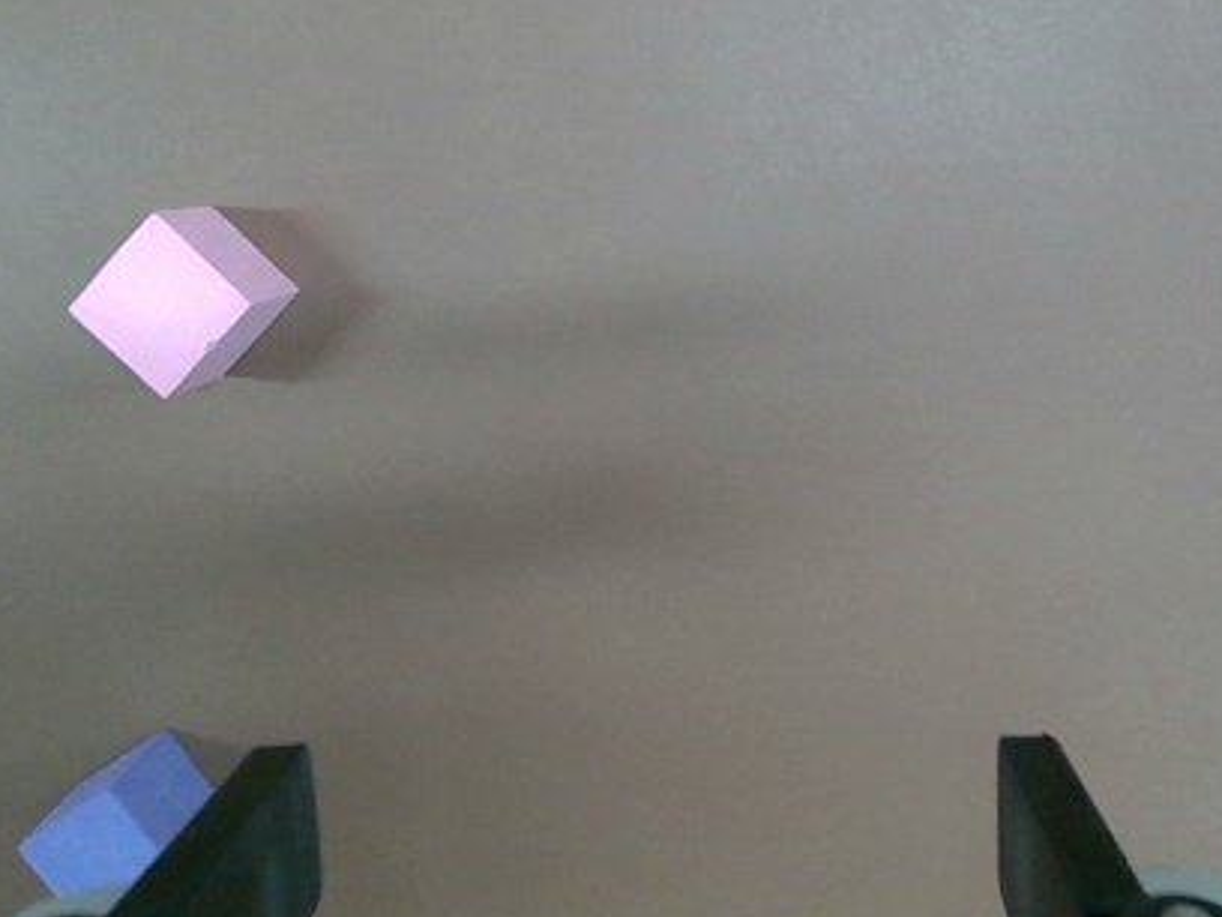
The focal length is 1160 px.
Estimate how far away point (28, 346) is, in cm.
58.9
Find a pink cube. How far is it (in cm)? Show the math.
Pixel: (187, 295)
Opposite edges: (124, 361), (242, 237)
Apparent span = sqrt((242 - 124)**2 + (361 - 237)**2) = 171 px
True span ~ 7.8 cm
Distance from the camera = focal length * true span / apparent span = 1160 * 7.8 / 171 = 52.9 cm
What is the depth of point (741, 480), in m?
0.597
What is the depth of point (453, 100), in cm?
56.7
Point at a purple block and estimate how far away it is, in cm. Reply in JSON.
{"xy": [121, 819], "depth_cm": 55.8}
